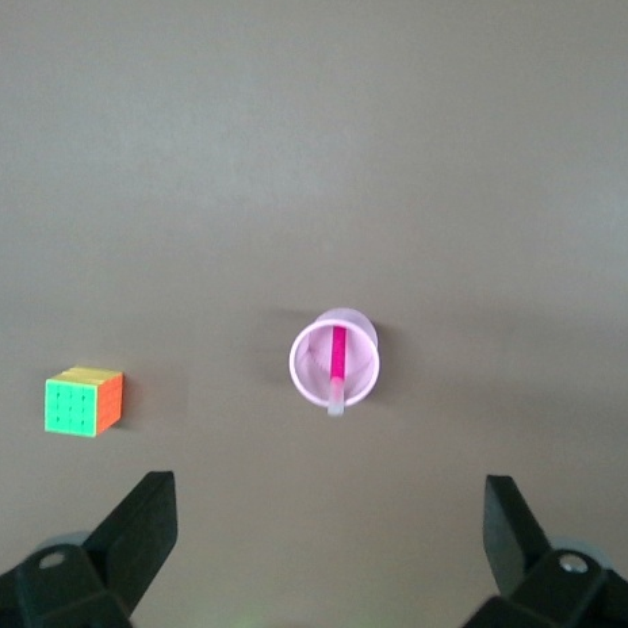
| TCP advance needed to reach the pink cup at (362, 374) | 42cm. |
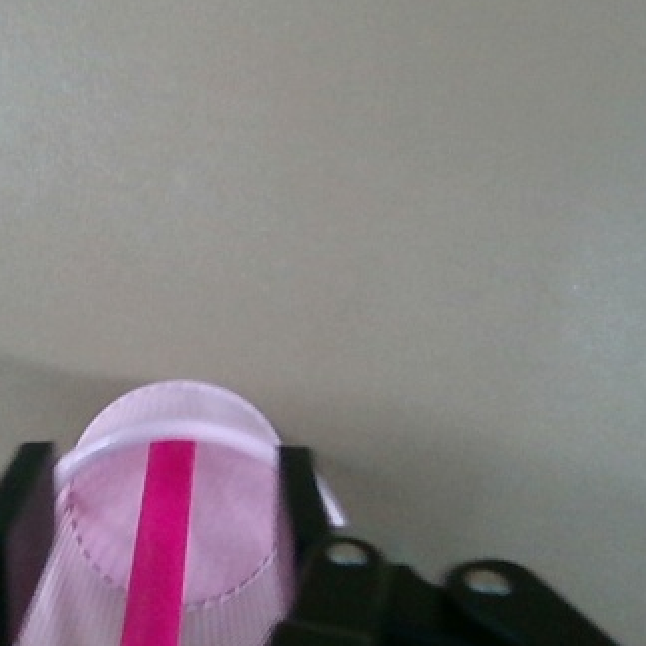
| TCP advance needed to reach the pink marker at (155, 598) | 3cm. |
